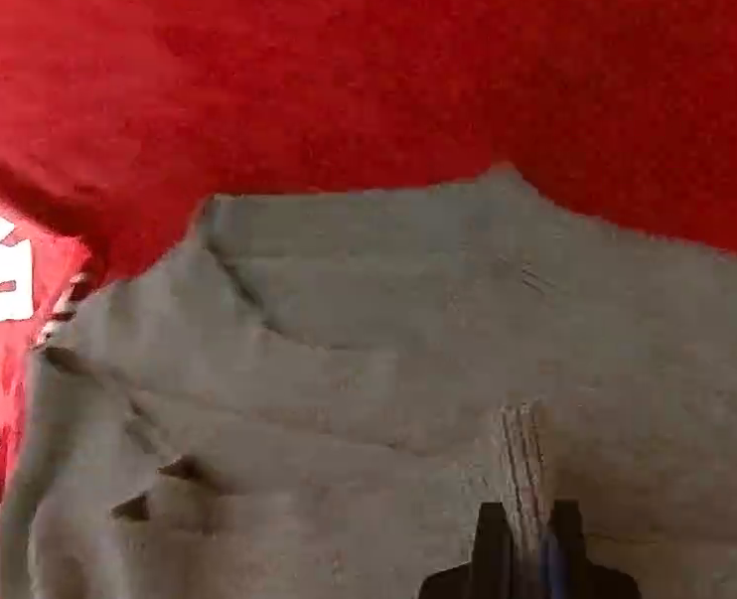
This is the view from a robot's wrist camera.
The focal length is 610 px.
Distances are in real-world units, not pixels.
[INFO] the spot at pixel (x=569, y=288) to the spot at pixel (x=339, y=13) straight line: 10 cm
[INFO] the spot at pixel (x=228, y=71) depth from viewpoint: 17 cm
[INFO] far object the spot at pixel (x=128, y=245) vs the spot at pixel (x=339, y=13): The spot at pixel (x=128, y=245)
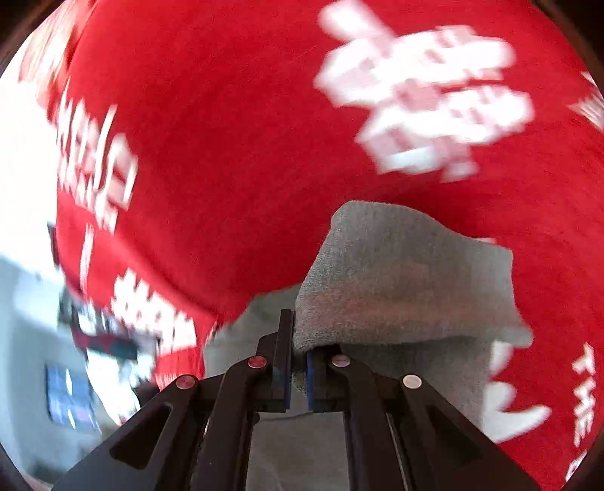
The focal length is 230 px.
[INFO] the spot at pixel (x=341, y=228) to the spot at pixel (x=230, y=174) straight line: 15 cm
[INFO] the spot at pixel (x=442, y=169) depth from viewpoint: 19 cm
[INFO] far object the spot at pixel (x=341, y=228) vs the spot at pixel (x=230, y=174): The spot at pixel (x=230, y=174)
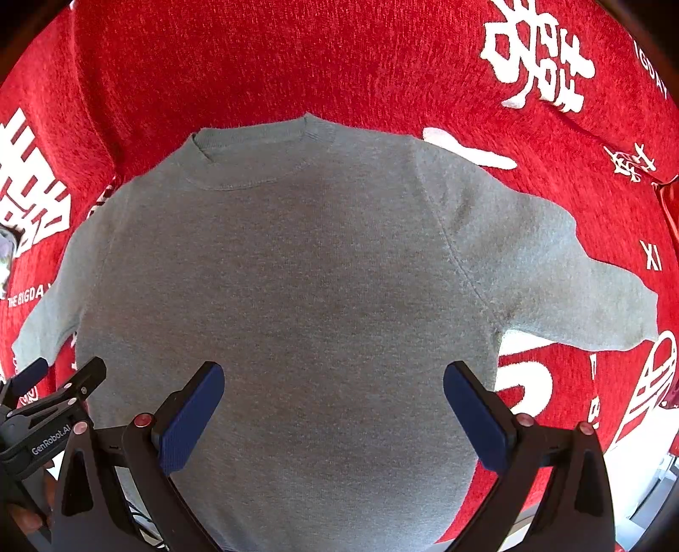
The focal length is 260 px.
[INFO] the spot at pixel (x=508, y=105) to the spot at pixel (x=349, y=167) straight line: 22 cm
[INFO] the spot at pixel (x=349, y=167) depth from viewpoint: 22 cm
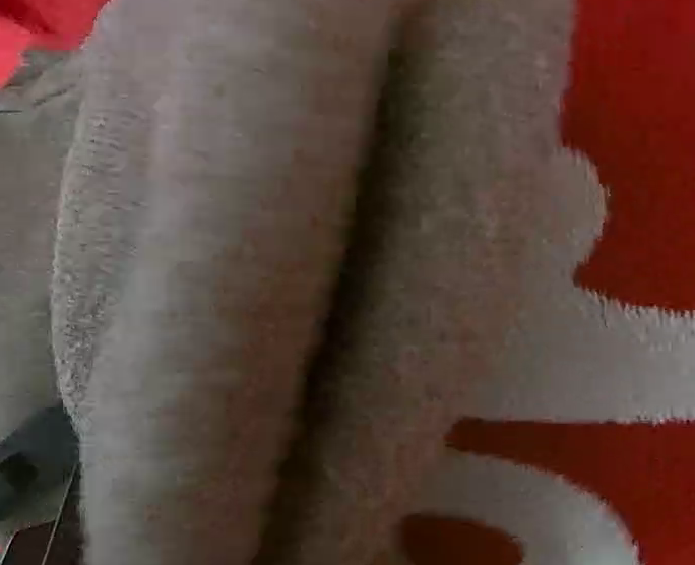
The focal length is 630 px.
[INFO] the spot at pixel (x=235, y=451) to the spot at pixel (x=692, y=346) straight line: 9 cm
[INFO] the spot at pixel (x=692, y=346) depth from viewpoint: 11 cm
